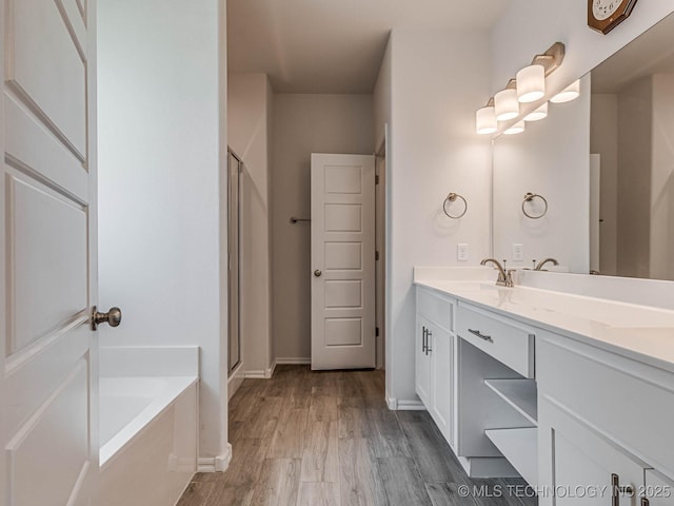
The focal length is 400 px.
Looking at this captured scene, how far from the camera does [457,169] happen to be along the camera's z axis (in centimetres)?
275

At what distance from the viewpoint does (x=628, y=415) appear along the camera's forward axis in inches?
31.3

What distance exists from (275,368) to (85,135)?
314cm

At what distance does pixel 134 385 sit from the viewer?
1.82m

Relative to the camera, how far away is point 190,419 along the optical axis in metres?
1.83

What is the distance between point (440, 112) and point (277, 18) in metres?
1.25

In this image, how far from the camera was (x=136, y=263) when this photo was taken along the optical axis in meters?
1.91

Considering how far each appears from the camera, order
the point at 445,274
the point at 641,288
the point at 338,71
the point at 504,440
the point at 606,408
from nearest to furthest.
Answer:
the point at 606,408
the point at 641,288
the point at 504,440
the point at 445,274
the point at 338,71

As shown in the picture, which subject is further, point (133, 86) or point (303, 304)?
point (303, 304)

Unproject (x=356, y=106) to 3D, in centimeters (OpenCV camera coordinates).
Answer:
(19, -144, 398)

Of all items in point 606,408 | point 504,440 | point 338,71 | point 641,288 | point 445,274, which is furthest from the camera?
point 338,71

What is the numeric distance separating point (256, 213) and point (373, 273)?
3.94 feet

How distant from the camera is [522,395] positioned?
1.63 metres

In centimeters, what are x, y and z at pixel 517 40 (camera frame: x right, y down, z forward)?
(107, -126, 239)

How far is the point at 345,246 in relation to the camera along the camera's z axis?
3725mm

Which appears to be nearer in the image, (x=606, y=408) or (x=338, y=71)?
(x=606, y=408)

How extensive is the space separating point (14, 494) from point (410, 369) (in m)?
2.43

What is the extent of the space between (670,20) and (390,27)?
5.72ft

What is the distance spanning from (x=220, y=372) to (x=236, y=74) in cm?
261

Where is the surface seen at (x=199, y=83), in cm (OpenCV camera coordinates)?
(-66, -81, 194)

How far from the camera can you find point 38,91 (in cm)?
67

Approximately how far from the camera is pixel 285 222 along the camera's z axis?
3938 millimetres

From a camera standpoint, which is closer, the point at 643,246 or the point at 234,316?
the point at 643,246
